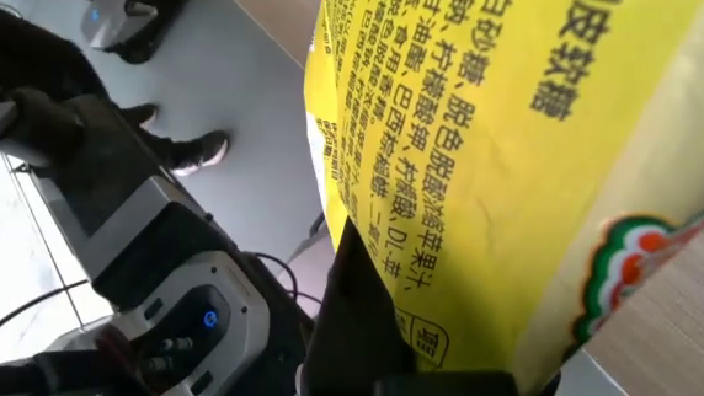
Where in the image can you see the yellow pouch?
[512,143]

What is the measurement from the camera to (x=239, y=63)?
5.165ft

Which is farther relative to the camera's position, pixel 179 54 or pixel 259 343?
pixel 179 54

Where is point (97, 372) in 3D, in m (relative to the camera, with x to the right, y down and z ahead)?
(-0.223, 0.153, 0.359)

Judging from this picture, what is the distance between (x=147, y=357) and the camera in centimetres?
41.1

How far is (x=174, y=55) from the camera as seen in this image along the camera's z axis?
1733 mm

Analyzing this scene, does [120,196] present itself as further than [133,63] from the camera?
No

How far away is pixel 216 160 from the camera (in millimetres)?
1547

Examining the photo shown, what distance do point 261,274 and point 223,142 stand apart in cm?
120.9

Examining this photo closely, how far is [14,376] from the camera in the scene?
0.30 meters

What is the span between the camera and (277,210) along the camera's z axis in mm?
1403

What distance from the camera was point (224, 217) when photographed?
1.49 m

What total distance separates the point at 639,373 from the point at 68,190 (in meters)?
0.64

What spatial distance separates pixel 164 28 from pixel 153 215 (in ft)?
5.37

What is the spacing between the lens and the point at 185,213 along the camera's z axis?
1.517 feet

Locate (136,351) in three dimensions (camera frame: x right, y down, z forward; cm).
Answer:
(-21.5, 15.3, 40.5)

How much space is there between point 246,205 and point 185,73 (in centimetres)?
67.0
